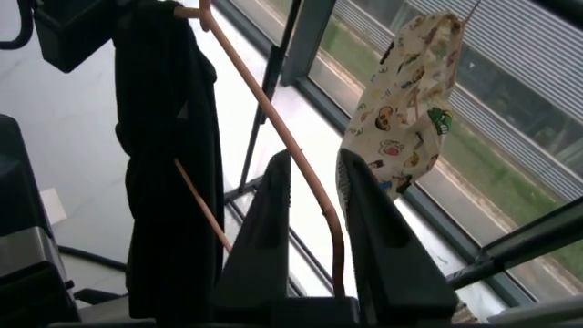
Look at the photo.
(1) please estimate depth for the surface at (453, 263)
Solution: 1.431m
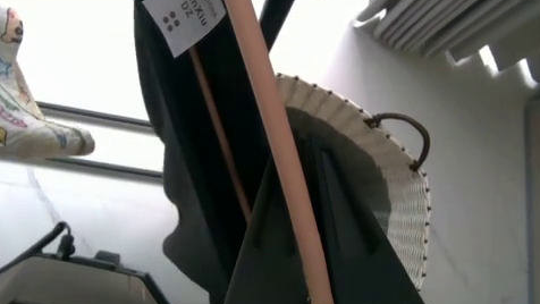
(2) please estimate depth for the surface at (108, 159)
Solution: 1.066m
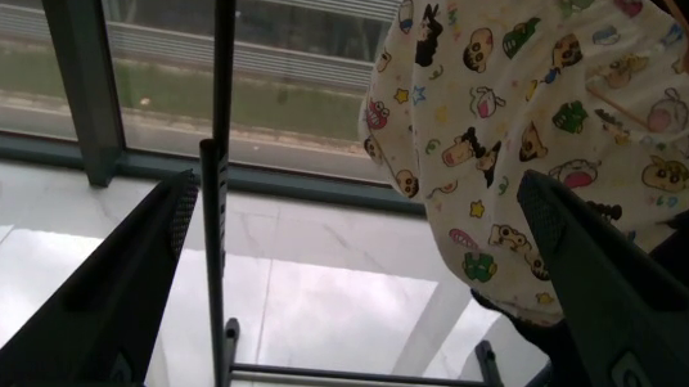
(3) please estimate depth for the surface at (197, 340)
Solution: 1.077m
